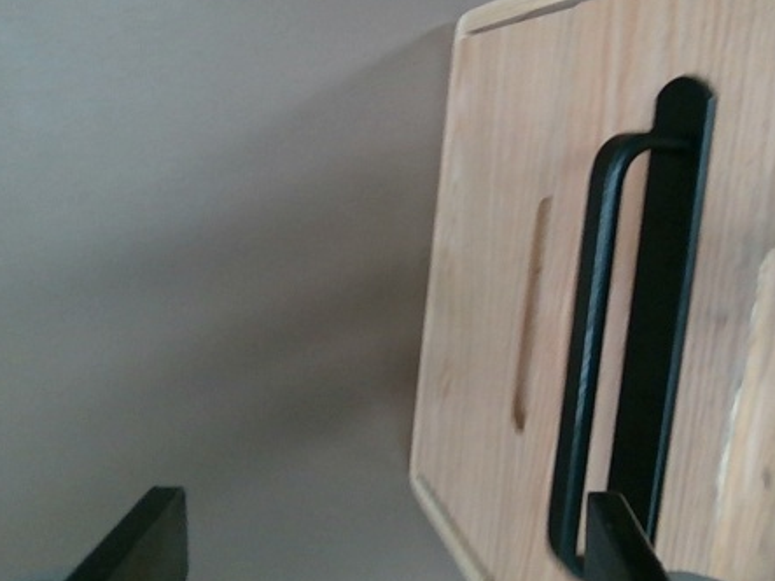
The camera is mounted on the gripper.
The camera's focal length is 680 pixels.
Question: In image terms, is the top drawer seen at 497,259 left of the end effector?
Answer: no

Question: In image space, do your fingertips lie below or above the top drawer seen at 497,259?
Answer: below

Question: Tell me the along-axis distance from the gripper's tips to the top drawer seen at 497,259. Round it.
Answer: roughly 22cm

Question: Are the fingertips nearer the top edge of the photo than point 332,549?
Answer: yes

